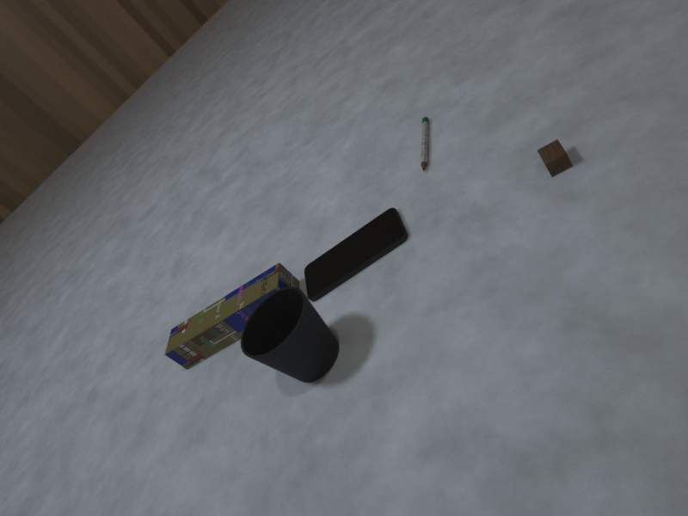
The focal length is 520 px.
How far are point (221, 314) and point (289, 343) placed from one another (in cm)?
20.9

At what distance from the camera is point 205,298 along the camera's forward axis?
0.845 m

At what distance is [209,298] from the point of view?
0.837 metres

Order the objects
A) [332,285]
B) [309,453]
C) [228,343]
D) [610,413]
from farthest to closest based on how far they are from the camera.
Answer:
[228,343]
[332,285]
[309,453]
[610,413]

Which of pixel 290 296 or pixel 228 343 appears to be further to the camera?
pixel 228 343

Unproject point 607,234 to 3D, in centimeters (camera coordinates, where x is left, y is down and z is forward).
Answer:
(-23.0, -2.1, 45.6)

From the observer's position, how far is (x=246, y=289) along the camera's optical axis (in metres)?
0.692

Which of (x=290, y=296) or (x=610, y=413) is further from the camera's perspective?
(x=290, y=296)

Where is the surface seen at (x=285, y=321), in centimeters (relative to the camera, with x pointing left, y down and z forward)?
(6.7, 7.2, 59.2)

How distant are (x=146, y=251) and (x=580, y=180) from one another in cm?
94.4

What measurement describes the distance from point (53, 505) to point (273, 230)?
501 millimetres

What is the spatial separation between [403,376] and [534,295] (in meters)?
0.140

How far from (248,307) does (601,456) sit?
1.445 ft

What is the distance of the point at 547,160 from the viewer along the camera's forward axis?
0.533 metres

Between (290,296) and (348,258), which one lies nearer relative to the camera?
(290,296)

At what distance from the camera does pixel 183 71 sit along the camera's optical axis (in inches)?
99.63

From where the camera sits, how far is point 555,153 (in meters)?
0.531

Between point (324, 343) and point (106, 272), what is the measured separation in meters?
0.898

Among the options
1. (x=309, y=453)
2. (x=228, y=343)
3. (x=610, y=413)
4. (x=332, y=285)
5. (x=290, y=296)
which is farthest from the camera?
(x=228, y=343)

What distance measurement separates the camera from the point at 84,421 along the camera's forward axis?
32.61 inches

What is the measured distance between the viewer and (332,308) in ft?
2.055

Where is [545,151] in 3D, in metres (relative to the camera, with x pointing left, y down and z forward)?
(-0.209, -0.110, 0.542)

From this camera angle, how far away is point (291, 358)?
524 mm
